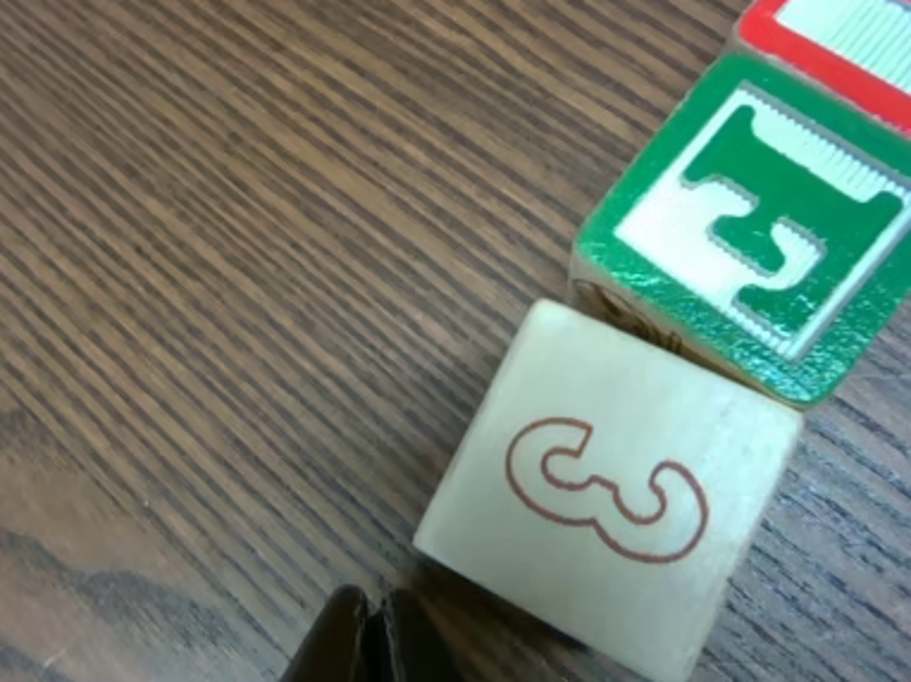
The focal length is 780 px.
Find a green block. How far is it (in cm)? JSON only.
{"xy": [771, 227], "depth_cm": 8.1}
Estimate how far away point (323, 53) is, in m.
0.131
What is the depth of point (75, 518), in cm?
12.2
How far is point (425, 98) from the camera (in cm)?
12.5
